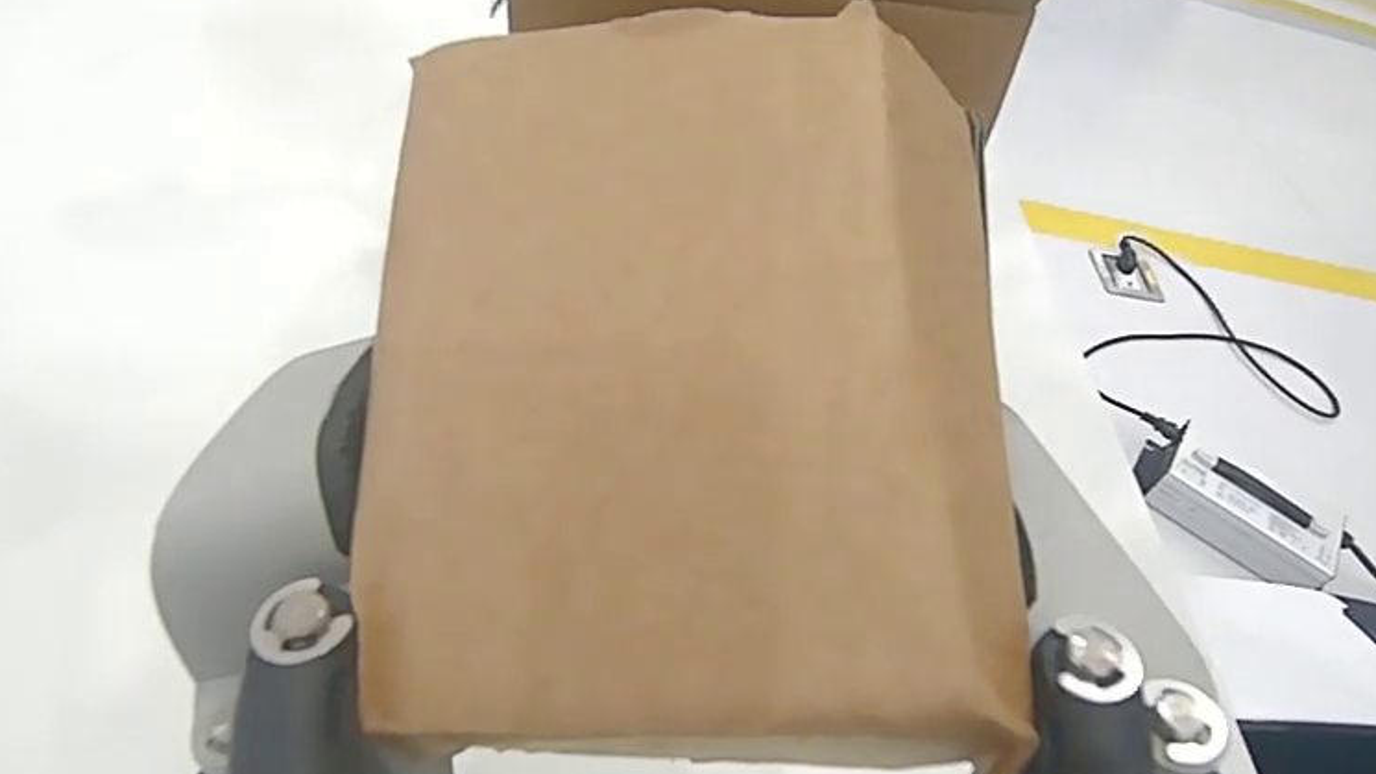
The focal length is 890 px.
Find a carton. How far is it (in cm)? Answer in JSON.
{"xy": [688, 390], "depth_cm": 9.2}
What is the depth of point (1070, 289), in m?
1.590
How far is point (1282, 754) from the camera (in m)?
0.603
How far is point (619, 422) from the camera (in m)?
0.091
